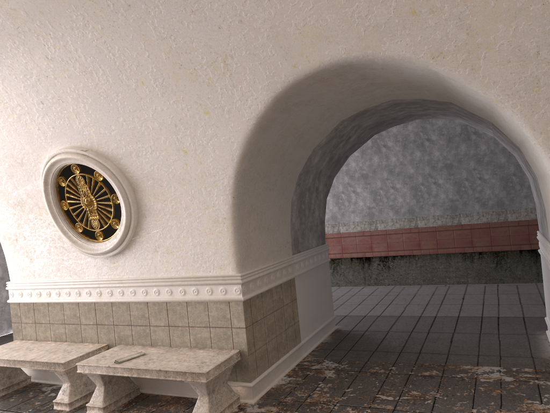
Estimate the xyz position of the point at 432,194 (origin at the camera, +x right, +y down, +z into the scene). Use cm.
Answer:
(380, -29, 1152)

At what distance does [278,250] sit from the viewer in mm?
5368

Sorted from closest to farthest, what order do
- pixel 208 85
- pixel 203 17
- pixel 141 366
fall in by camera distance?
pixel 203 17 < pixel 208 85 < pixel 141 366

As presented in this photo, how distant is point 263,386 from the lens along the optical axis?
4.75 meters

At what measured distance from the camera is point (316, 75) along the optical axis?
145 inches

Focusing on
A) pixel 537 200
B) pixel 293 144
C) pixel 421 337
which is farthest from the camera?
pixel 421 337

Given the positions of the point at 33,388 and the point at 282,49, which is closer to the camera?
the point at 282,49

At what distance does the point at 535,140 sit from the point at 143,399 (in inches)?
169

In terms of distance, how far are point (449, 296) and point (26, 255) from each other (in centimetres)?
657

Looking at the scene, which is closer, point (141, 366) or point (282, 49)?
point (282, 49)

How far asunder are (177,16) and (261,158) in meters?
1.50

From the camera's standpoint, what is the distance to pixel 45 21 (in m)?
3.83

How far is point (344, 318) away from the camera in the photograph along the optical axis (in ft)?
24.2

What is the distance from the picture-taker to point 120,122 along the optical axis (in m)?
4.47

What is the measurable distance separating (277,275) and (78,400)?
7.95 feet

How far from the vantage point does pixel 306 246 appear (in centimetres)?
616

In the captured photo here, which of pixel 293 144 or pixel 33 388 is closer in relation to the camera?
pixel 293 144

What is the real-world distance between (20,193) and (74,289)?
1260 millimetres

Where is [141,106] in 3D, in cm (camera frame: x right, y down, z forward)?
(-120, -90, 428)

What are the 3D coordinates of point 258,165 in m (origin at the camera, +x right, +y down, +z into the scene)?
(-0.16, -0.40, 4.58)

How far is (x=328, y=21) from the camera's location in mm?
3328

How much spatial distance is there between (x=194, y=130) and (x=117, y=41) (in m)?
0.95

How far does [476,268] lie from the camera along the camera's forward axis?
37.2ft
